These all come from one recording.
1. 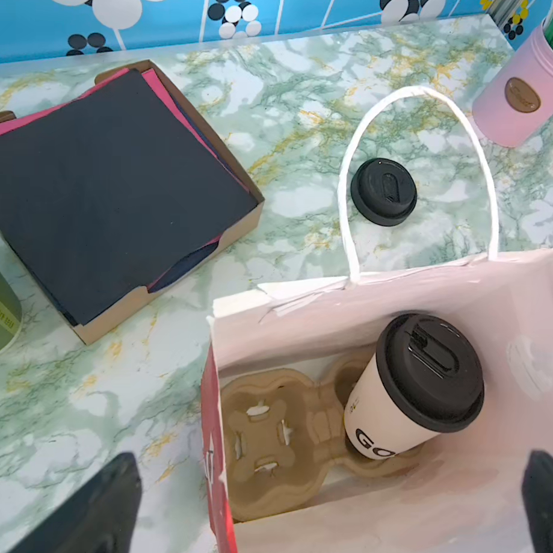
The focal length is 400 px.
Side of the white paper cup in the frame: right.
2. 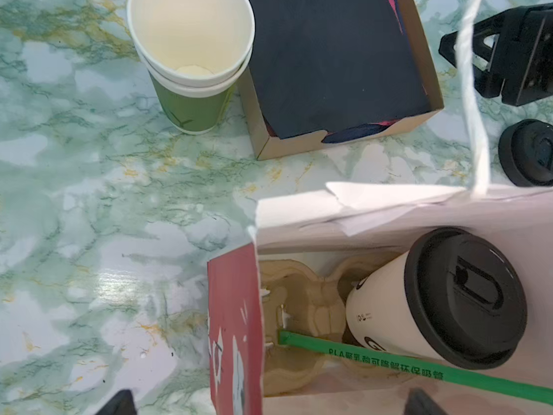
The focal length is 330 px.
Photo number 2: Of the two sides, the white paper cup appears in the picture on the left.
